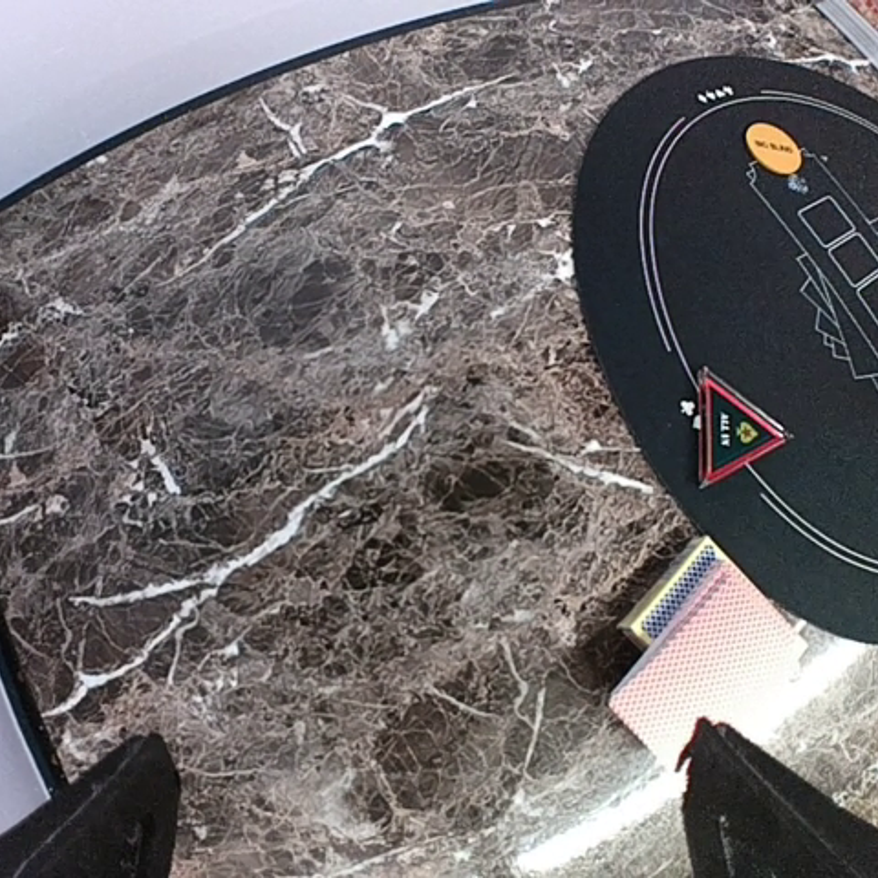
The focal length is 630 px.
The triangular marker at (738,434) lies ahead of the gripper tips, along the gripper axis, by 10 in.
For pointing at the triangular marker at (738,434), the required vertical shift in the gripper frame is down.
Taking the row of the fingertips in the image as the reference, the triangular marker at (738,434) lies above it.
